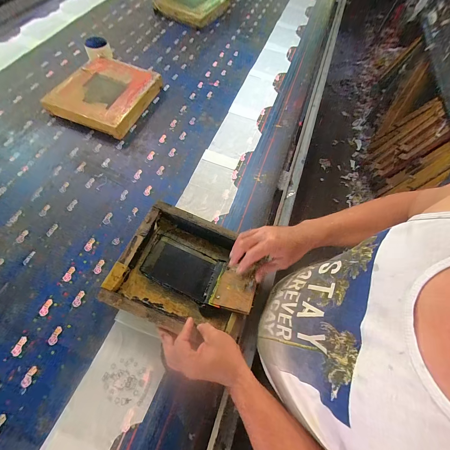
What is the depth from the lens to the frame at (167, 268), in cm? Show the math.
Opposite edges: (112, 266), (244, 325)
True size across the view ≈ 32.1 cm
Size in pixels = sqrt((244 - 112)^2 + (325 - 266)^2) = 145 px
Focal length ≈ 230 px
Distance = focal length * true size / size in pixels = 230 * 32.1 / 145 = 50.9 cm
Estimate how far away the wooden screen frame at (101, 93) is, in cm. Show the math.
Opposite edges: (41, 104), (161, 80)
True size across the view ≈ 39.5 cm
Size in pixels = sqrt((161 - 41)^2 + (104 - 80)^2) = 122 px
Distance = focal length * true size / size in pixels = 230 * 39.5 / 122 = 74.5 cm
